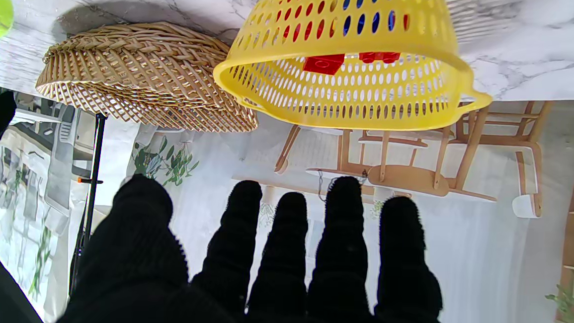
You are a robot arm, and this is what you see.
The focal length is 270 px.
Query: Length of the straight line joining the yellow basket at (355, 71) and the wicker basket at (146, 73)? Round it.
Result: 8 in
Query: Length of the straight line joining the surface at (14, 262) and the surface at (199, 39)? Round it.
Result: 107 in
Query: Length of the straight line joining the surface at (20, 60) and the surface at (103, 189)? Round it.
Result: 32 in
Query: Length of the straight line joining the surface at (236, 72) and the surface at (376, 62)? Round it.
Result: 5 in
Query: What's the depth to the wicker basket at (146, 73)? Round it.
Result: 9 in
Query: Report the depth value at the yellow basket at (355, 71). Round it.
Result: 11 in
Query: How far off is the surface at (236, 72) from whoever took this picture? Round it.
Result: 9 in
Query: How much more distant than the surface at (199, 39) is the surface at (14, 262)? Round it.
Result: 64 in
